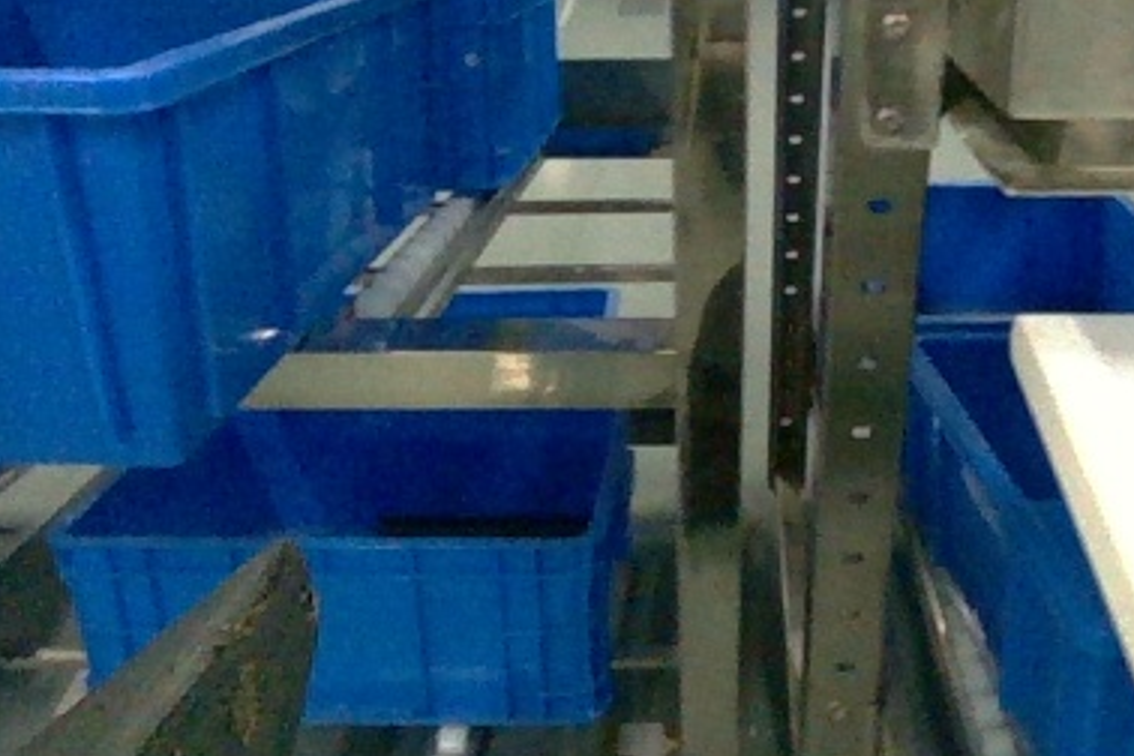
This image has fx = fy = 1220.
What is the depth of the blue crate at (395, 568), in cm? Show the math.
True span ~ 41.6 cm
Endpoints: (61, 568), (613, 568)
Span in the image = 613 - 61 = 552 px
Depth = focal length * true span / span in the image = 1220 * 41.6 / 552 = 91.9 cm
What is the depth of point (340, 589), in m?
0.918
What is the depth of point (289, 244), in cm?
62.6
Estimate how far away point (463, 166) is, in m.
0.971
